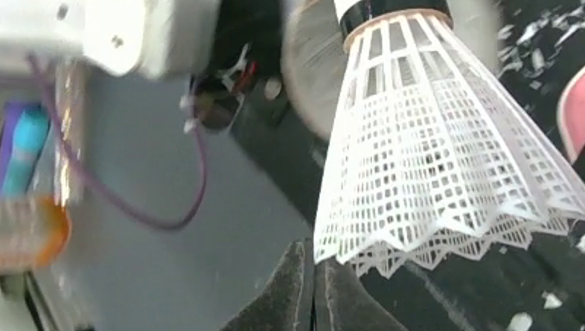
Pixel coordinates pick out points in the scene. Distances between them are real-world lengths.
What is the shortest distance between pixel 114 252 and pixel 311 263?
29.30 inches

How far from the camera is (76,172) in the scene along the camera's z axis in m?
0.878

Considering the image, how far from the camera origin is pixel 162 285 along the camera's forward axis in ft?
2.439

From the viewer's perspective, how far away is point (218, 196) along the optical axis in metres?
0.665

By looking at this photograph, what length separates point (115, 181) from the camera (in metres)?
0.819

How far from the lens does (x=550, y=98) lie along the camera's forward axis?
1.349ft

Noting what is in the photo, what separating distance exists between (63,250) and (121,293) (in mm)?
167

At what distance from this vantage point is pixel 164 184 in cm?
74.0

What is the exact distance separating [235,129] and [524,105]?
309 millimetres

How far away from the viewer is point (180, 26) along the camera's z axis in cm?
23.1

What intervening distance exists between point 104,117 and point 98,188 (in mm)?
99

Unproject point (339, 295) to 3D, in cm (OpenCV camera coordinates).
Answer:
(0.8, 2.1, 10.2)

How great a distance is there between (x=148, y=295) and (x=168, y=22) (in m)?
0.594

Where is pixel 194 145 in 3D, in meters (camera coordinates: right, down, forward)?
(-0.106, -0.022, 0.695)

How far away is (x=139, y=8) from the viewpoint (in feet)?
0.749

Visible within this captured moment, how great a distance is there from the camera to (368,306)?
0.097m

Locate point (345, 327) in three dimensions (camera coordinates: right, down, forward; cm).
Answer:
(0.7, 2.3, 8.9)

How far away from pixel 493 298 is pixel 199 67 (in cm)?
29.4
